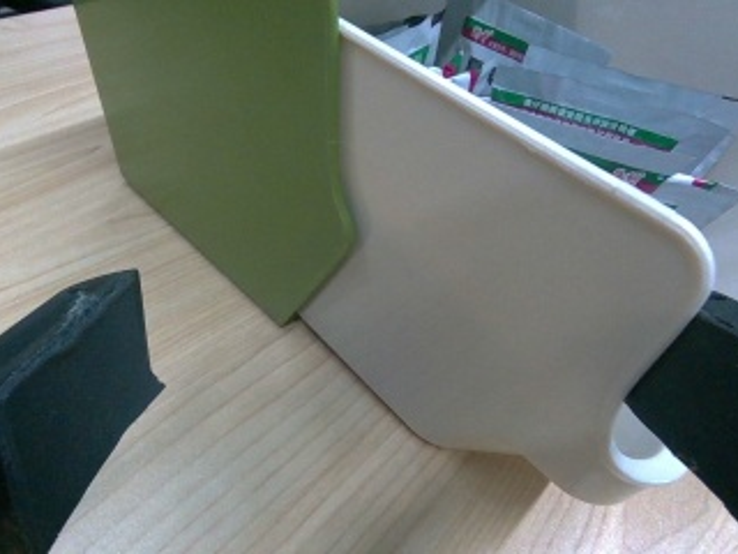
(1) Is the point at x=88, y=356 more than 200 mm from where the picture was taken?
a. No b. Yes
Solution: a
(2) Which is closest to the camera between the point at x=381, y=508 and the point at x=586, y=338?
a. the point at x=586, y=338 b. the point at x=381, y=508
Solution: a
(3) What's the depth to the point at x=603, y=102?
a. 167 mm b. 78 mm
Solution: a
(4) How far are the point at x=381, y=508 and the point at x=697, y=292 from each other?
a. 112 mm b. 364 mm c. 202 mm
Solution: a
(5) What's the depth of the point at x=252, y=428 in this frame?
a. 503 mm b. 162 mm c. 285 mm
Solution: b
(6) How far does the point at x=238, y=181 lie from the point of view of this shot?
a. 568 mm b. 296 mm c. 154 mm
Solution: c
